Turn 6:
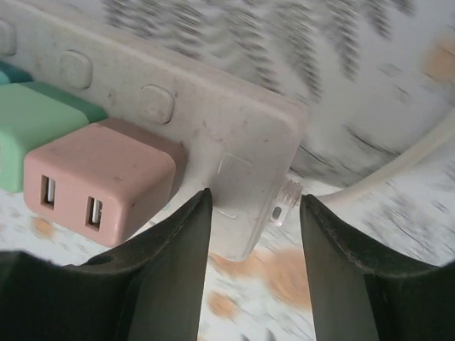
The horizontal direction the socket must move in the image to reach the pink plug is left.
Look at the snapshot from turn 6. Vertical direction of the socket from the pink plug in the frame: up
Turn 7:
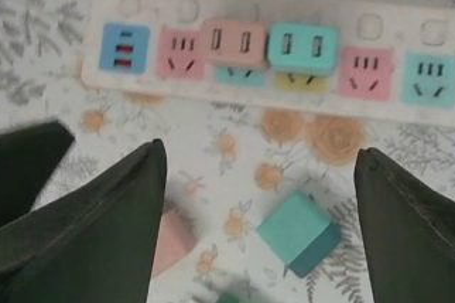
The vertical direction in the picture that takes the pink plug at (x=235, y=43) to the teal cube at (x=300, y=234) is down.
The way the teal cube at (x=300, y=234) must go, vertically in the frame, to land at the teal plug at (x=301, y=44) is up.
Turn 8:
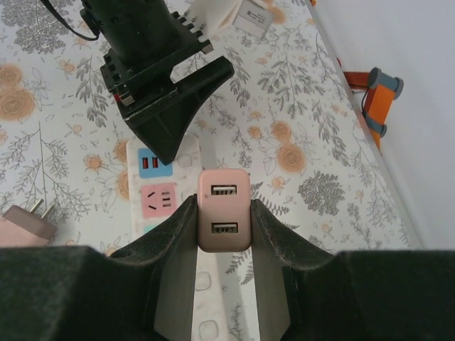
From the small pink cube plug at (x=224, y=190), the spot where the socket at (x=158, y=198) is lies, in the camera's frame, 2.7 inches to the left, 0.8 inches down and 5.9 inches forward.
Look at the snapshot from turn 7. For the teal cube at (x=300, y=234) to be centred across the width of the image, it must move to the left.
